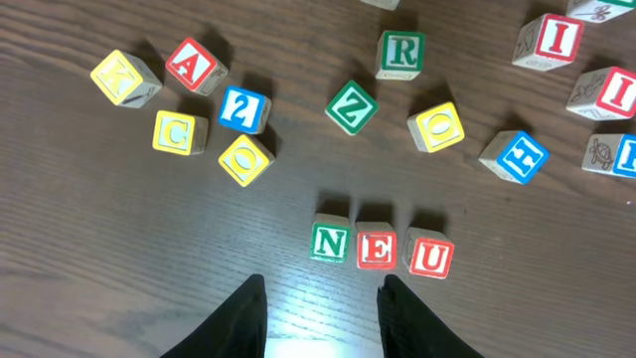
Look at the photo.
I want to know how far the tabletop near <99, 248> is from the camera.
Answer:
~0.290 m
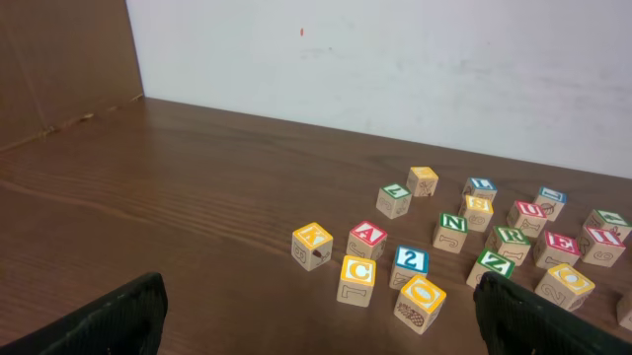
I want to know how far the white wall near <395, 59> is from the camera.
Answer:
~0.546 m
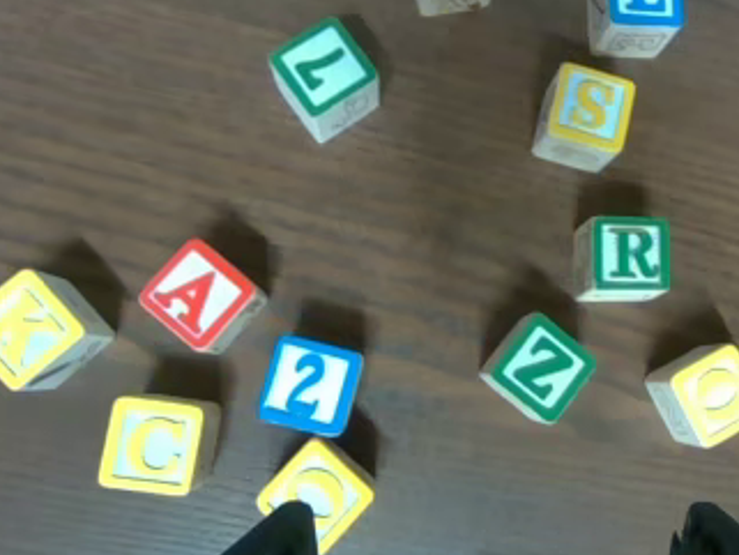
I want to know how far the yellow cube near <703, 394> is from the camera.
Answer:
~0.260 m
